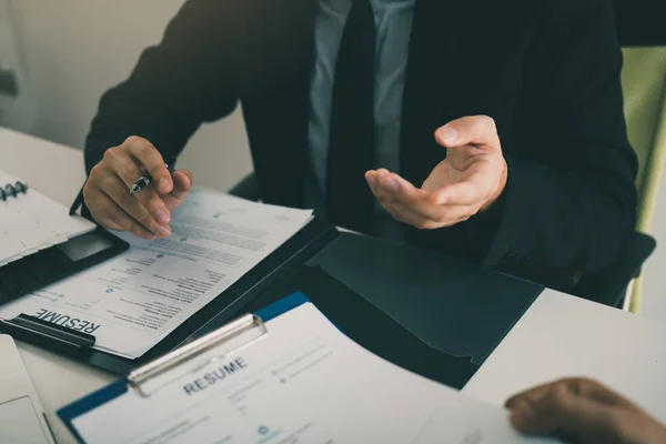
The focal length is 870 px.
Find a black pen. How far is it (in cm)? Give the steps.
Pixel: (147, 180)
Edge pixels: (130, 191), (174, 161)
Apparent size = √((174 - 130)² + (191 - 161)²) = 53 px
Real size ≈ 6.5 cm
Distance = focal length × real size / apparent size = 870 × 6.5 / 53 = 106.7 cm
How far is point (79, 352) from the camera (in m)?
0.903
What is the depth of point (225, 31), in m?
1.466
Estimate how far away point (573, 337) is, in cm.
91.9
